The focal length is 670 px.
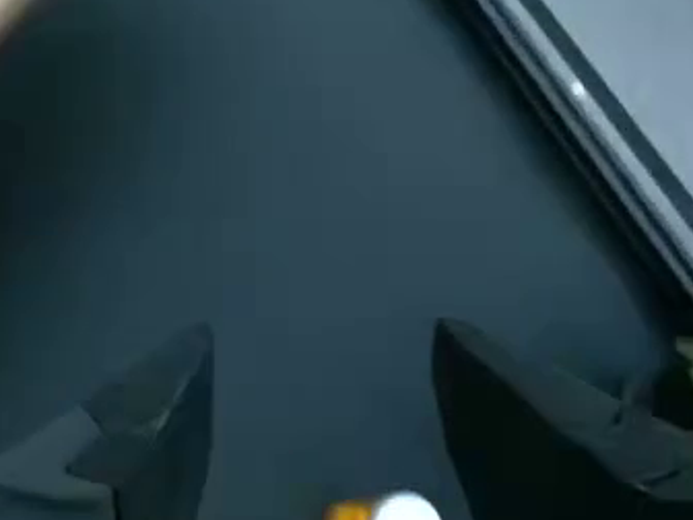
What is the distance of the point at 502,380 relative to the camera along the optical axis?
0.085 metres

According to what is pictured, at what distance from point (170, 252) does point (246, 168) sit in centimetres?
6.1

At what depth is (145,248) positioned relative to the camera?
30.1cm

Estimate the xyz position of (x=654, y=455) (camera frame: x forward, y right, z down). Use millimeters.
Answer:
(68, 29, 18)

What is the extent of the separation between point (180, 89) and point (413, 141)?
0.131 m

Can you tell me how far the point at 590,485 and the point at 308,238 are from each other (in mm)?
270

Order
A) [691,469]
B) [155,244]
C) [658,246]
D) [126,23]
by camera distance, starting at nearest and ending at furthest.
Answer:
[691,469]
[155,244]
[126,23]
[658,246]

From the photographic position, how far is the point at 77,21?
13.03 inches

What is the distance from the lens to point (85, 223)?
0.969 ft

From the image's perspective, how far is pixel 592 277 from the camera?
384 mm

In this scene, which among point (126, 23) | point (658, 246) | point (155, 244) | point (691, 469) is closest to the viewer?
point (691, 469)

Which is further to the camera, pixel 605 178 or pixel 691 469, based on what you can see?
pixel 605 178

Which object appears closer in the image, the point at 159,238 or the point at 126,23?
the point at 159,238

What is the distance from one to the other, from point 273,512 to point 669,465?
0.239 m

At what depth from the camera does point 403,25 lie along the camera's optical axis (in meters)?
0.405

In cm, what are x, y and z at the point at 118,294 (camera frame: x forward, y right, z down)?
(28.9, -10.2, 1.5)

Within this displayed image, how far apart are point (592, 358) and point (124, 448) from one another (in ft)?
1.103

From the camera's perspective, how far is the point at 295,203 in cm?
33.7

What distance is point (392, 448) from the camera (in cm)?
30.9

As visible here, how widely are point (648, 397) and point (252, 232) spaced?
211 mm

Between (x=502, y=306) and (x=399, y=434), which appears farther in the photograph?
(x=502, y=306)

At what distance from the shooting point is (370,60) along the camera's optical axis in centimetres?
38.7

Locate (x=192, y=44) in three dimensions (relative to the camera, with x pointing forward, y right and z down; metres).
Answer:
(0.350, -0.083, -0.117)
